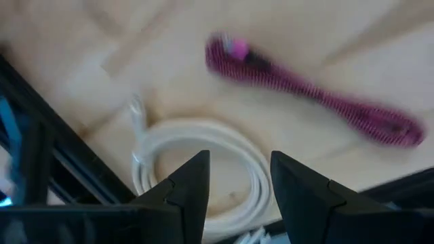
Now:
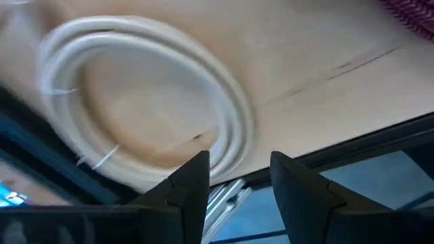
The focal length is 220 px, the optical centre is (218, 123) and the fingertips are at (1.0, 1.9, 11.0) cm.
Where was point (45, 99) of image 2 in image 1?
[134, 169]
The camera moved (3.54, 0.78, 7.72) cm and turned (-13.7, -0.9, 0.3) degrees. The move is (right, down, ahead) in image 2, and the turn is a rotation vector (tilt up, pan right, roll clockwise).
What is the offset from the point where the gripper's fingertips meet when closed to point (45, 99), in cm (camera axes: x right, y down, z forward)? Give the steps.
In image 1: (134, 169)
Lens distortion: small
Corrected for the turn = (134, 169) rotated by (13.7, 0.9, -0.3) degrees = (140, 116)
Parallax in x = 140 − 45 = 95 px
Pixels from centre = 140 − 218 = -78 px
Depth = (focal length × move right − pixels from centre × move ahead) ÷ parallax = (220 × 3.54 − (-78) × 7.72) ÷ 95 = (778.8 − (-602.16)) ÷ 95 = 1380.96 ÷ 95 = 14.5 cm
Right of the camera ≈ -11.6 cm
Down from the camera ≈ -1.6 cm
From the fingertips = (right, down, depth) − fingertips = (-11.6, -1.6, 14.5) − (1.0, 1.9, 11.0) = (-12.6, -3.5, 3.5) cm
Between the fingers? no
